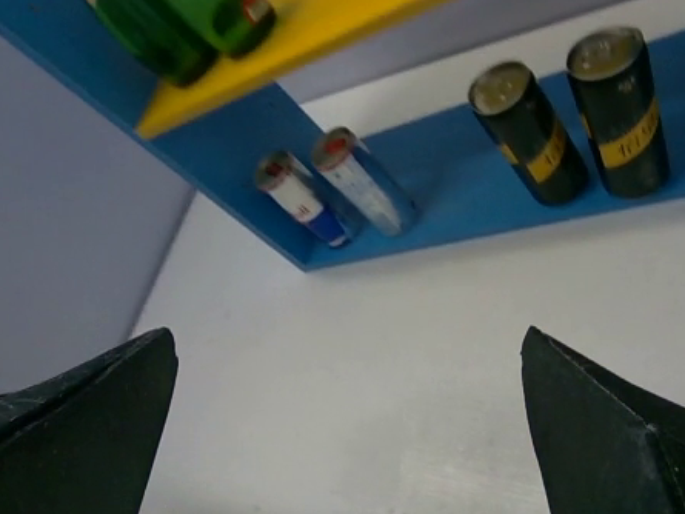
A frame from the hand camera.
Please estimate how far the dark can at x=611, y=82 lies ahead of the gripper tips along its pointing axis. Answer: About 299 millimetres along the axis.
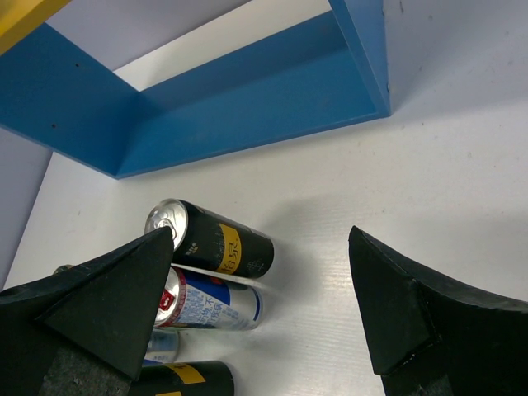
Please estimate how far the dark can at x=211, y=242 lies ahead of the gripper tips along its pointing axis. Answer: About 73 millimetres along the axis.
